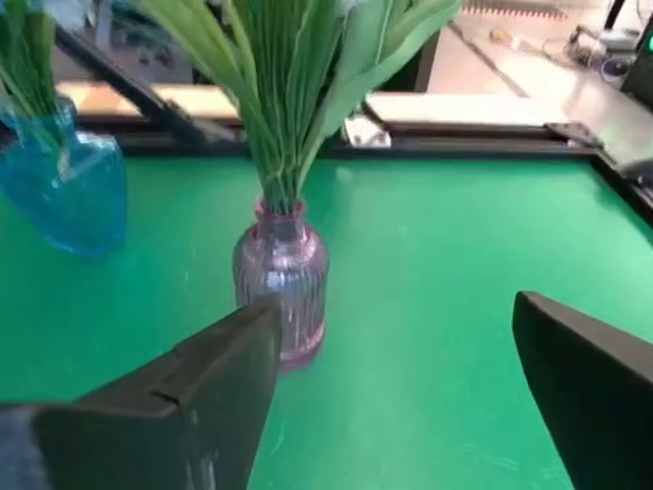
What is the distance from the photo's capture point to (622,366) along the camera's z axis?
0.067 metres

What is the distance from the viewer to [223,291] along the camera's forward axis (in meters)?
0.366

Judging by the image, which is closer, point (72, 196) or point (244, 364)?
point (244, 364)

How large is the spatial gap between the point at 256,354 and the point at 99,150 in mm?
316

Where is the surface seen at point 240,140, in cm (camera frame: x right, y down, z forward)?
(-9.7, -11.8, 50.4)

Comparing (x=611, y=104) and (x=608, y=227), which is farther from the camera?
(x=611, y=104)

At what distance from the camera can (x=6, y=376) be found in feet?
0.996

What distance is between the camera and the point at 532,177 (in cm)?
52.7

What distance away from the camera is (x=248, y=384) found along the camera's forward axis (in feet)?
0.272

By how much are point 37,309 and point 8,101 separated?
0.493 ft

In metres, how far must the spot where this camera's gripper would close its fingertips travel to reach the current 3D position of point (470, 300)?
0.290

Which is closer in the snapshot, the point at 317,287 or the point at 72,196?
the point at 317,287

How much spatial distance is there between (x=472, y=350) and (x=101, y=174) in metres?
0.318

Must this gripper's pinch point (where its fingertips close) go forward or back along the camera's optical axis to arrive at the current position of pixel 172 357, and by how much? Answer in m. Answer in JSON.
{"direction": "back", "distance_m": 0.035}

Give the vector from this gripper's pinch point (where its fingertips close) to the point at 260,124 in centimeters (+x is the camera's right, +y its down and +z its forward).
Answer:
(-4.5, -7.0, 8.2)

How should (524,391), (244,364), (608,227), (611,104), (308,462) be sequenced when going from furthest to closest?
(611,104)
(608,227)
(524,391)
(308,462)
(244,364)

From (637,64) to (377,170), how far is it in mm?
3383

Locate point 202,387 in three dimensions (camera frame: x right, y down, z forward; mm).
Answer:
(-18, 21, 65)

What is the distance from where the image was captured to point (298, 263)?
256 millimetres

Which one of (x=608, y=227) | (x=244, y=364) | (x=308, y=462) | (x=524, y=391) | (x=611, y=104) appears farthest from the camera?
(x=611, y=104)

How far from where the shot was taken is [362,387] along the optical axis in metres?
0.310

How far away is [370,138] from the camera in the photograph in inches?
20.78

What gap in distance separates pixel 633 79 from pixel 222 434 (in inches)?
148.69

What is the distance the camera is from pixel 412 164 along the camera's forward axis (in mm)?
532

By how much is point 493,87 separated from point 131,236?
2.950m

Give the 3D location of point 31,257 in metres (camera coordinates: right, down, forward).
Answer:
(-0.246, 0.011, 0.382)

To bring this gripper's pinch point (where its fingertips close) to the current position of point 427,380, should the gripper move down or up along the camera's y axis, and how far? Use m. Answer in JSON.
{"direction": "down", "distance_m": 0.080}
